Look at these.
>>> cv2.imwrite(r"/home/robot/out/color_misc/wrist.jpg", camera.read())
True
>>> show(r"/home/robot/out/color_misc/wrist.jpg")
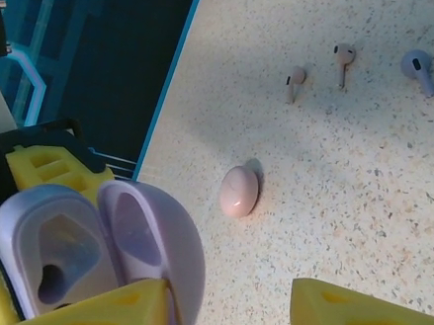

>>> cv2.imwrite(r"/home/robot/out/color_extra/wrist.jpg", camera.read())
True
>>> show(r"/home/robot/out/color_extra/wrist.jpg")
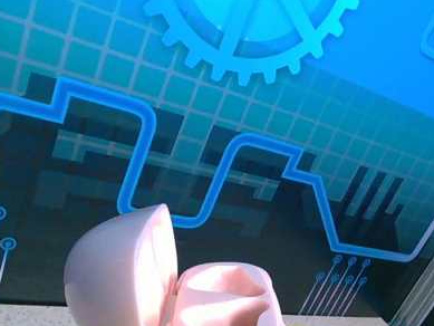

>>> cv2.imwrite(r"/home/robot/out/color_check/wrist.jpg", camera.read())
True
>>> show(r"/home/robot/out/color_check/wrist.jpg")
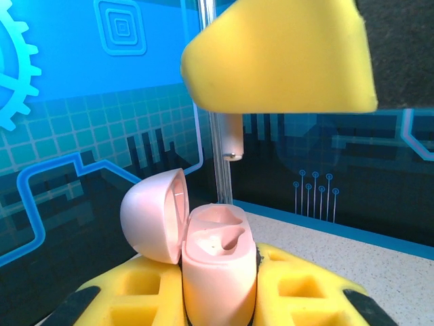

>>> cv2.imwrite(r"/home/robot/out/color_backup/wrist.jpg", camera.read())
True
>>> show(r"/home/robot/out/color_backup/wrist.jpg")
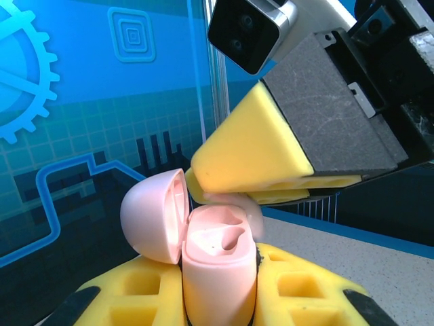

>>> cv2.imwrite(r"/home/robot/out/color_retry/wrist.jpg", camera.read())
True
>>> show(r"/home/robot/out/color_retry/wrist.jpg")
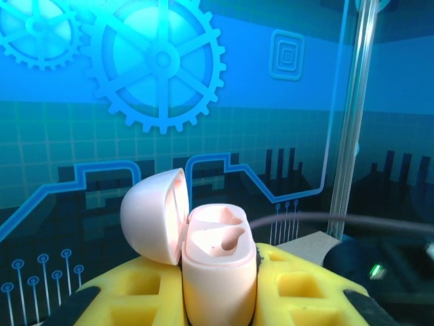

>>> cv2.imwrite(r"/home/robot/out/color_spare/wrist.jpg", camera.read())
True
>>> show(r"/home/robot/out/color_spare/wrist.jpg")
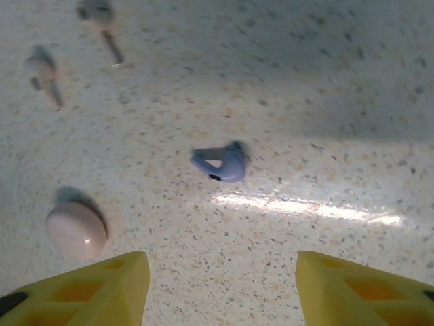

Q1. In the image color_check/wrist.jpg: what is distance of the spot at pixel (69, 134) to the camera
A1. around 51.8 centimetres

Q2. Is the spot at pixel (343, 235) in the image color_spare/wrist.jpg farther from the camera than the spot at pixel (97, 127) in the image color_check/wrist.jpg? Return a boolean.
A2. false

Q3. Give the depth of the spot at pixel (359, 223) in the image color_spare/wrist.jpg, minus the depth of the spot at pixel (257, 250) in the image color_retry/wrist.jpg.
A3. 5.7 centimetres

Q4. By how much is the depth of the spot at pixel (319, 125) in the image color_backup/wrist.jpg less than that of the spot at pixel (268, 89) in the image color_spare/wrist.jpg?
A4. 4.0 centimetres

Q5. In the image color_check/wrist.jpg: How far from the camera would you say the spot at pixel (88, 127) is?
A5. around 54.7 centimetres

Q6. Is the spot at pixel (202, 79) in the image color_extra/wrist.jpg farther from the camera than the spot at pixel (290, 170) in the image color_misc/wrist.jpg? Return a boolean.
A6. true

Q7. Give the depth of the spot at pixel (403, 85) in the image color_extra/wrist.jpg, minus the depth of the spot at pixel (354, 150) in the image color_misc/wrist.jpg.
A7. 37.5 centimetres

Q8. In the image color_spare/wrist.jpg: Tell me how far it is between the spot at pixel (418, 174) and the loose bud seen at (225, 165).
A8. around 8.9 centimetres

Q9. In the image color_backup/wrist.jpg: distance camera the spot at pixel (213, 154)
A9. around 9.2 centimetres

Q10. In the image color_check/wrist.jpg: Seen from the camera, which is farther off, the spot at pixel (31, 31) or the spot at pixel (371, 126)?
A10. the spot at pixel (371, 126)

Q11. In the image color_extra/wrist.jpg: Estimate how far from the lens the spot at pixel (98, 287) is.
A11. around 6.4 centimetres

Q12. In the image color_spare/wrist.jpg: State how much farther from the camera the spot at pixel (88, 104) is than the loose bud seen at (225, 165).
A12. around 2.4 centimetres

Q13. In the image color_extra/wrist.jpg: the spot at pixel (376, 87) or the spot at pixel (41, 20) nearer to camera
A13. the spot at pixel (41, 20)

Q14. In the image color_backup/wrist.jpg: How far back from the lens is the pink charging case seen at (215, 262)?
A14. around 6.2 centimetres

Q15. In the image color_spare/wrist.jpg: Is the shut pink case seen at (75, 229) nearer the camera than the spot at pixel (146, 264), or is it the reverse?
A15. the spot at pixel (146, 264)

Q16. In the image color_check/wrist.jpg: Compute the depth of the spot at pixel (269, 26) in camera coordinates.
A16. around 5.0 centimetres

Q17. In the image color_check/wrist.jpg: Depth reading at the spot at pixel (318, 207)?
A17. around 74.9 centimetres

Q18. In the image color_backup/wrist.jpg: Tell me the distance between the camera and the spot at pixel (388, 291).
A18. around 49.9 centimetres

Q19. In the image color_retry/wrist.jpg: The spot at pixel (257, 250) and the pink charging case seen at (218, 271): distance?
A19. around 2.1 centimetres

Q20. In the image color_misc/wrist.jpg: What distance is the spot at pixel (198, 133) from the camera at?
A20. around 52.3 centimetres

